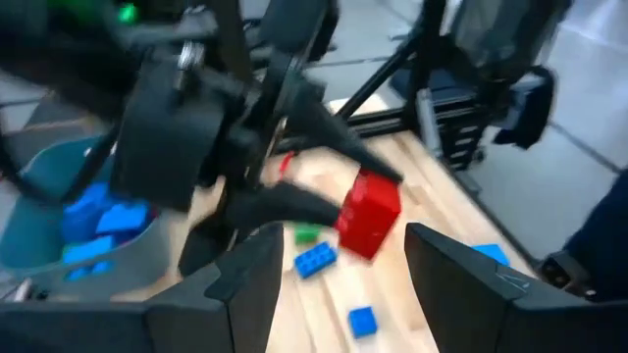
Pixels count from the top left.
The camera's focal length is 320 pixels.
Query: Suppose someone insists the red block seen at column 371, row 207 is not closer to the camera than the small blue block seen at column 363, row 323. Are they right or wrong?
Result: Wrong.
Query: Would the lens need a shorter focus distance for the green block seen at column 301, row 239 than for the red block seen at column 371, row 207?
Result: No.
